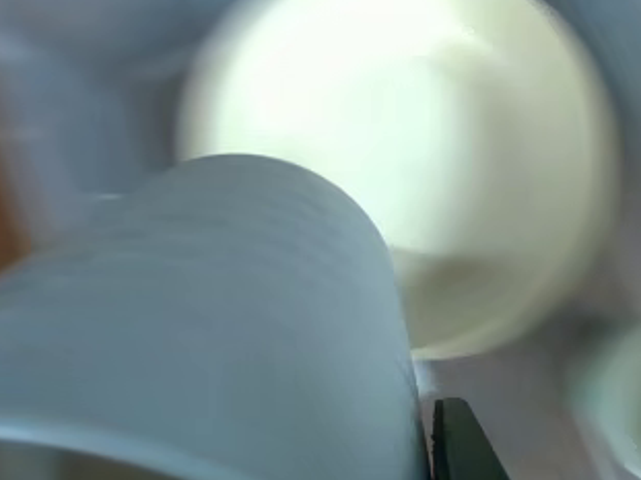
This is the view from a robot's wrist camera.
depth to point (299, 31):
0.357m
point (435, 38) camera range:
0.359m
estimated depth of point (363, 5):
0.349m
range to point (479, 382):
0.391m
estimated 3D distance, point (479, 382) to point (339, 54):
0.206m
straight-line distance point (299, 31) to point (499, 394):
0.236m
